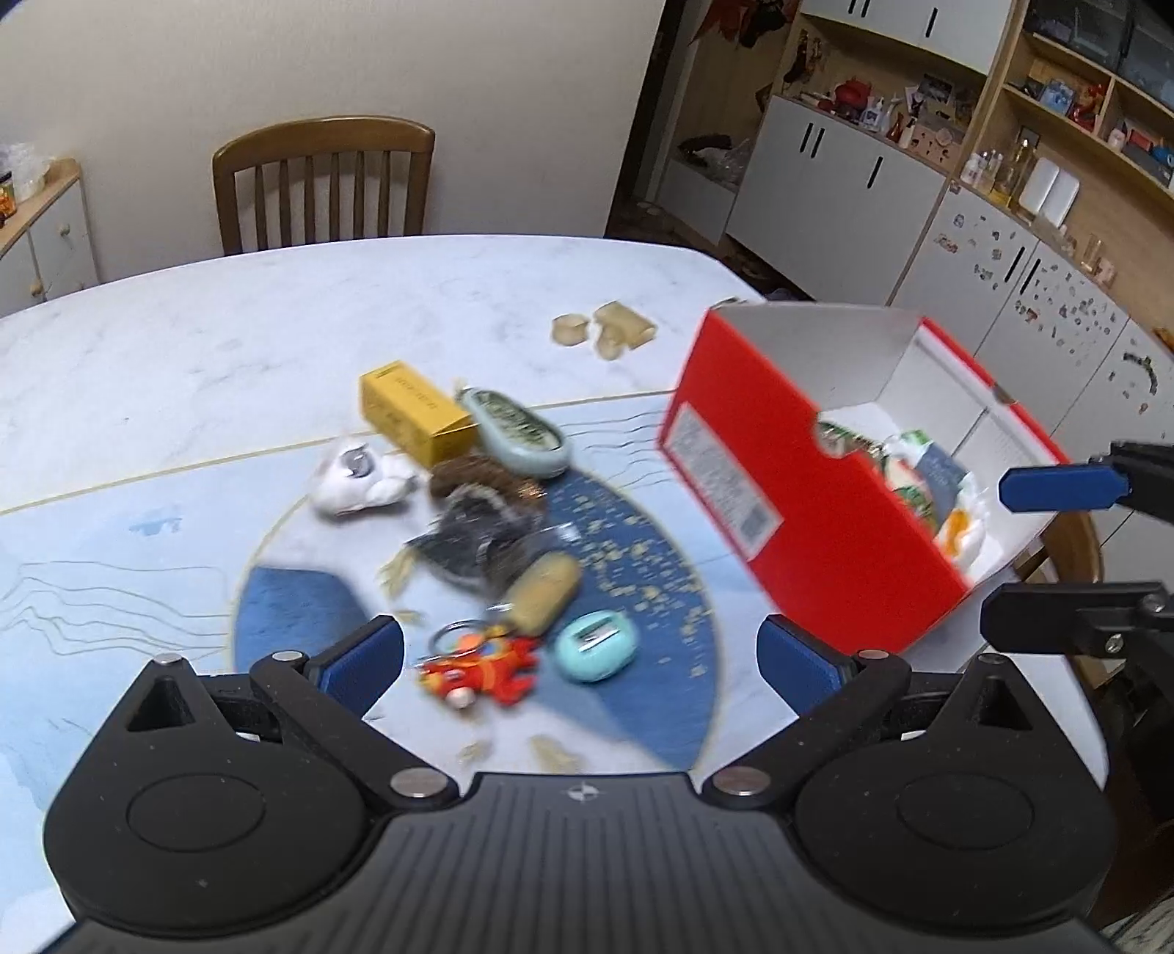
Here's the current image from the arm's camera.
Looking at the picture, what's the actual width of the yellow box in centimeters? Just the number. -> 4.2
How far are the yellow box seen at [405, 409] and the small plush seen at [356, 478] from each other in centimeters? Just the number. -> 5.4
what depth is the yellow box at
(in centimeters) Just the number. -> 30.5
